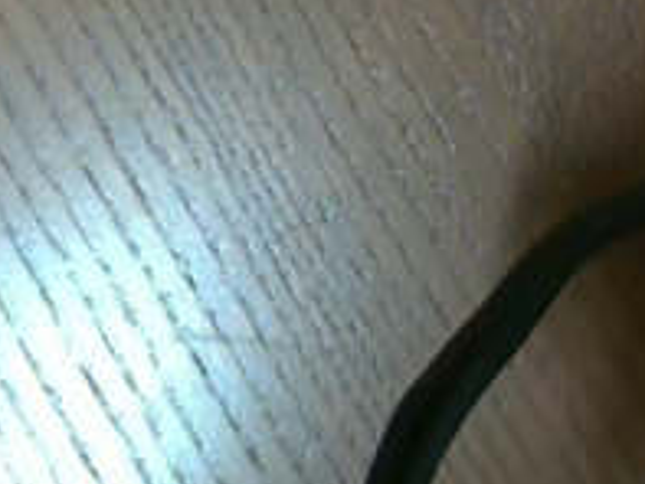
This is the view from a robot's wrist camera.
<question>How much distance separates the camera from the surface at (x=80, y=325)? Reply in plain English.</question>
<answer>It's about 17.3 centimeters away.</answer>
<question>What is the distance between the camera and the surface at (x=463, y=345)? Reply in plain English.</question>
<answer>It's roughly 16.1 centimeters from the lens.</answer>
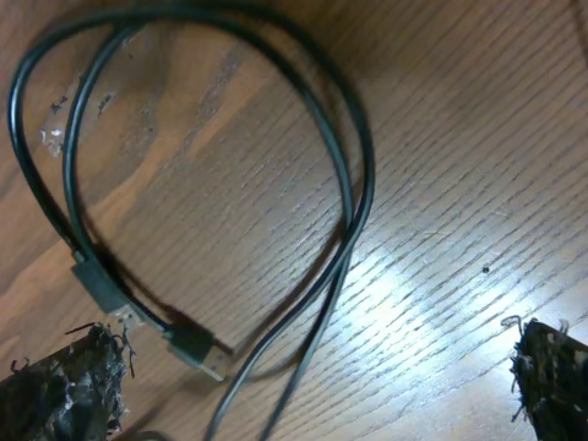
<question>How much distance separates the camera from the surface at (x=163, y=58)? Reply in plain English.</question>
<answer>It's about 14.8 centimeters away.</answer>
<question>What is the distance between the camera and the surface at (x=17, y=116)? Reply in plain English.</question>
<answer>It's roughly 16.4 centimeters from the lens.</answer>
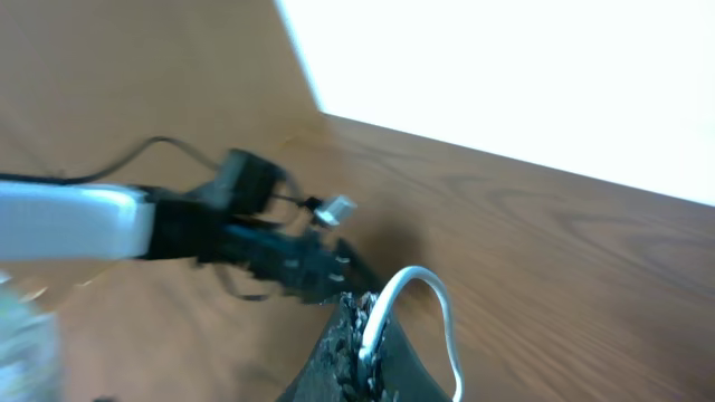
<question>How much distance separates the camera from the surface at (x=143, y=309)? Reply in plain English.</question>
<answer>It's about 66.7 centimeters away.</answer>
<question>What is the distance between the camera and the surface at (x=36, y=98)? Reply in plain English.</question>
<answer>It's roughly 66.4 centimeters from the lens.</answer>
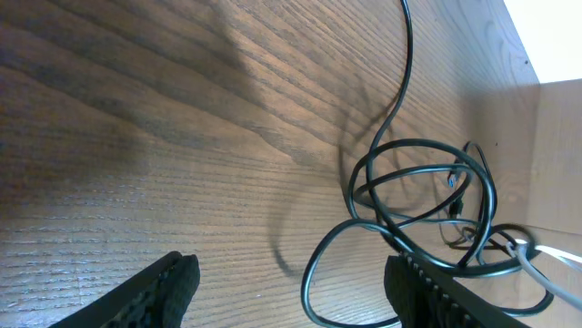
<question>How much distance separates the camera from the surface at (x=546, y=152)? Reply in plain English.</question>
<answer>It's about 80.5 centimeters away.</answer>
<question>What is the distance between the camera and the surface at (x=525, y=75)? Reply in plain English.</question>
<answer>It's roughly 70.3 centimeters from the lens.</answer>
